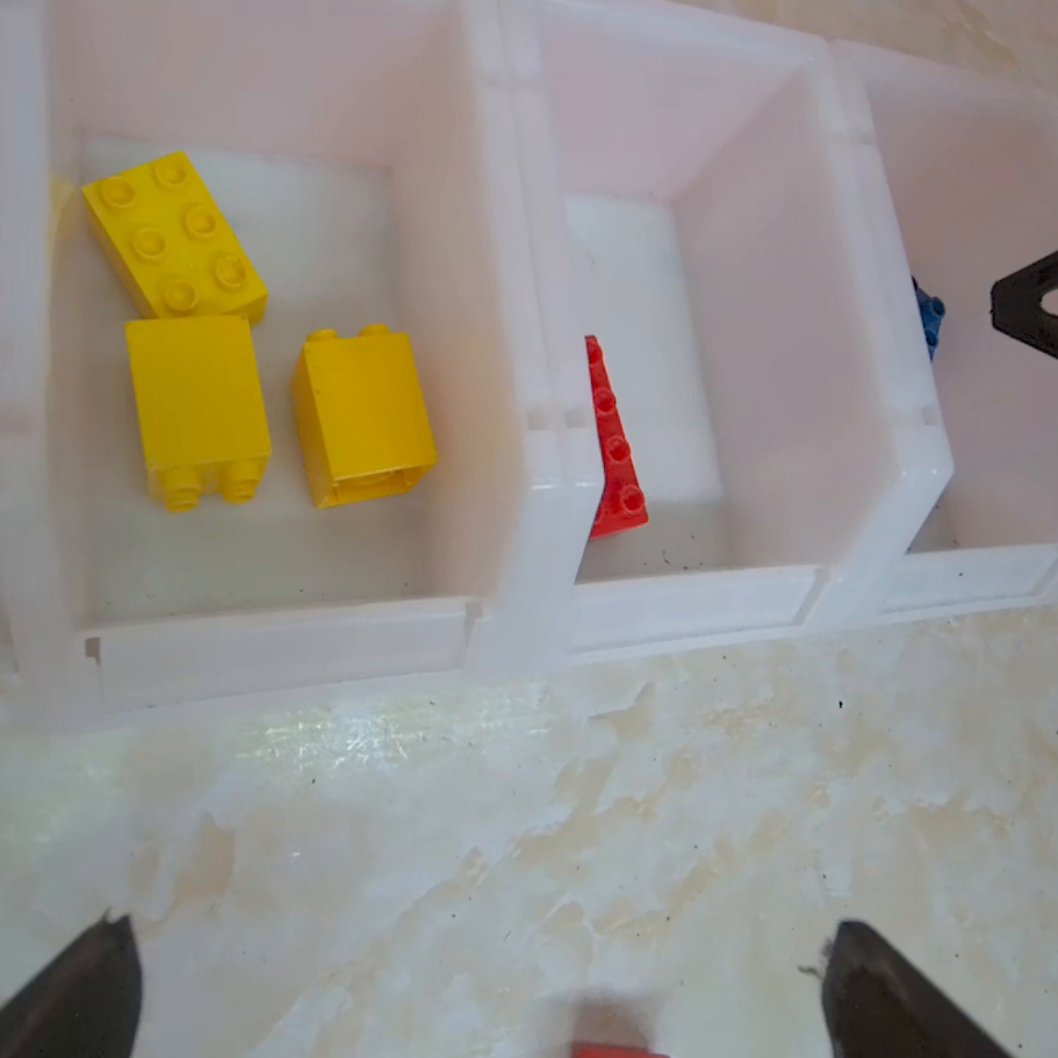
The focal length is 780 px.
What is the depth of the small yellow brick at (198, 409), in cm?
19.3
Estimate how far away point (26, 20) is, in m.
0.167
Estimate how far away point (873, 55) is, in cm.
26.5
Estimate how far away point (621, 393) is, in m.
0.294
